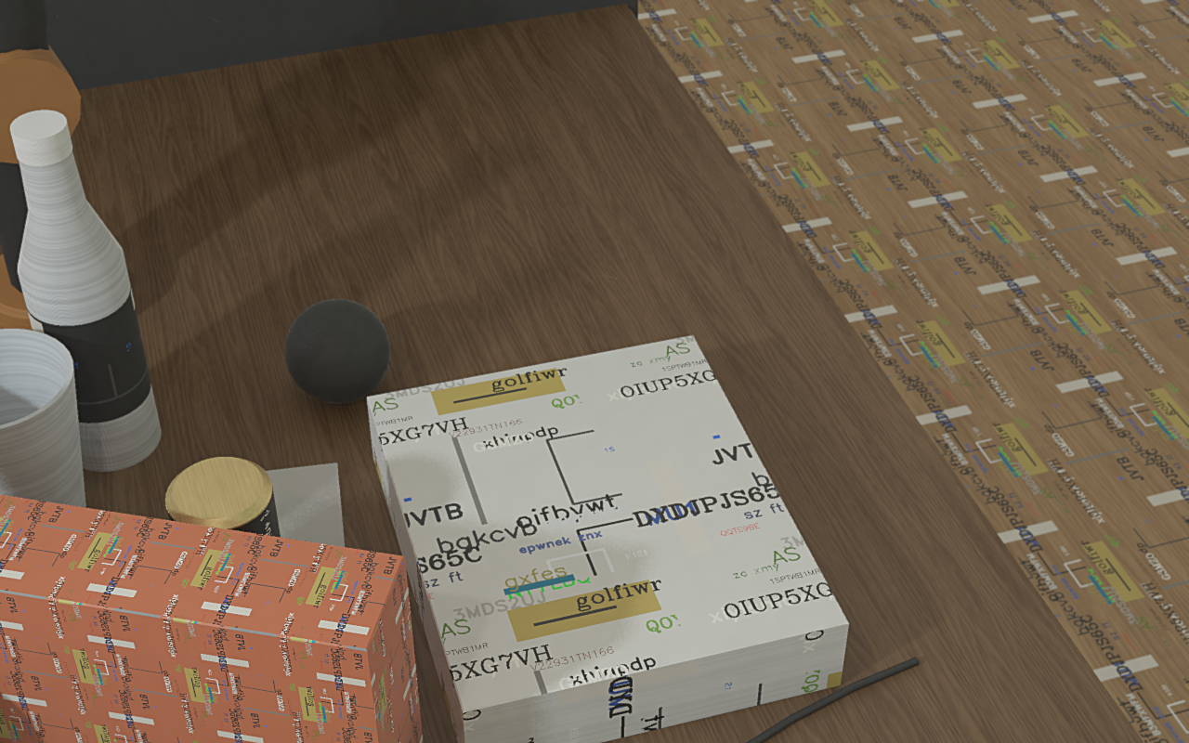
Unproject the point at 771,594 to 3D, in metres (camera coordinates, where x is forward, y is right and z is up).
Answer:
(0.939, 0.094, -0.119)

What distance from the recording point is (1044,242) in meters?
2.726

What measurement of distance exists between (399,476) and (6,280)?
1.146ft

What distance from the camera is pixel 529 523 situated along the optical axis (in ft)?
3.216

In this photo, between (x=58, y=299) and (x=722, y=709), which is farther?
(x=58, y=299)

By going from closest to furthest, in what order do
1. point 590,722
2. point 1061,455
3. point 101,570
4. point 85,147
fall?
point 101,570
point 590,722
point 85,147
point 1061,455

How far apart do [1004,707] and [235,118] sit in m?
0.775

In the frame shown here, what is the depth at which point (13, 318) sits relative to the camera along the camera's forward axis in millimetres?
1154

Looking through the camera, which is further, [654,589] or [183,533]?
[654,589]

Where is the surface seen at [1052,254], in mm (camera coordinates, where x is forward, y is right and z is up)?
(2704, 702, 180)

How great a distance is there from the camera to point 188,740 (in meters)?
0.850

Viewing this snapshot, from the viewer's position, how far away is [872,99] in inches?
119.92

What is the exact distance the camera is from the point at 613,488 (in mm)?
1002

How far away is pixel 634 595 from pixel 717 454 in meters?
0.121

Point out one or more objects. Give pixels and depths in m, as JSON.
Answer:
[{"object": "bottle", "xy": [83, 298], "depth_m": 1.003}]

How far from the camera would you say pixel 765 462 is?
1.094m

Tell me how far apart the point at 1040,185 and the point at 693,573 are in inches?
80.73

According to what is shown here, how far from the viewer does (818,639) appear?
92.6 cm
